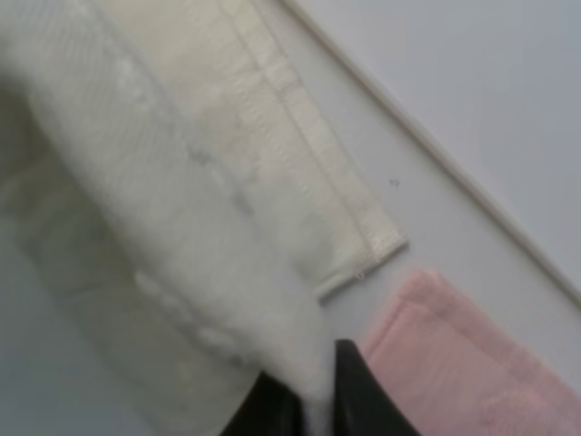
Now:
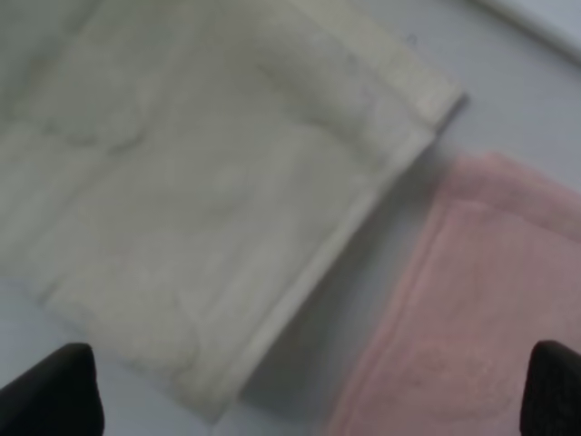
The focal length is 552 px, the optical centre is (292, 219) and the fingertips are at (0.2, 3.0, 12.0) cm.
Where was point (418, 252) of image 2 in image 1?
[375, 332]
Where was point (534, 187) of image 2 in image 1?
[460, 303]
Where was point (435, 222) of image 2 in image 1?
[391, 315]
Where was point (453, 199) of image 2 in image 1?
[406, 300]
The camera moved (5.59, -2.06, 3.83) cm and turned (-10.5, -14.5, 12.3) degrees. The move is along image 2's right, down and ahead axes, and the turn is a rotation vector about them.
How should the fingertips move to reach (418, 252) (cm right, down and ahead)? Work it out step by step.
Same point in image 1: (375, 332)
Lens distortion: small
Without the rotation = (375, 332) rotated by (10.5, 14.5, -12.3) degrees = (536, 197)
Disparity in x = 536 - 418 = 118 px
Pixels from centre = 536 - 292 = 244 px
Depth = (focal length * move right - pixels from centre * move ahead) / disparity = (552 * 5.59 - 244 * 3.83) / 118 = (3085.68 - 934.52) / 118 = 2151.16 / 118 = 18.2 cm
Right of the camera = (x - centre x) * depth / focal length = (418 - 292) * 18.2 / 552 = 4.2 cm
Down from the camera = (y - centre y) * depth / focal length = (252 - 219) * 18.2 / 552 = 1.1 cm
Offset = (right, down, depth) - fingertips = (4.2, 1.1, 18.2) - (0.2, 3.0, 12.0) = (4.0, -1.9, 6.2) cm
If I closed now, would that point be between the fingertips? no
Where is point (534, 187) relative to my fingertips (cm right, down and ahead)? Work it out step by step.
Same point in image 1: (460, 303)
Lens distortion: small
Without the rotation = (460, 303) rotated by (10.5, 14.5, -12.3) degrees = (632, 147)
Disparity in x = 632 - 534 = 98 px
Pixels from centre = 632 - 292 = 340 px
Depth = (focal length * move right - pixels from centre * move ahead) / disparity = (552 * 5.59 - 340 * 3.83) / 98 = (3085.68 - 1302.2) / 98 = 1783.48 / 98 = 18.2 cm
Right of the camera = (x - centre x) * depth / focal length = (534 - 292) * 18.2 / 552 = 8.0 cm
Down from the camera = (y - centre y) * depth / focal length = (187 - 219) * 18.2 / 552 = -1.1 cm
Offset = (right, down, depth) - fingertips = (8.0, -1.1, 18.2) - (0.2, 3.0, 12.0) = (7.8, -4.1, 6.2) cm
If I closed now, would that point be between the fingertips? no
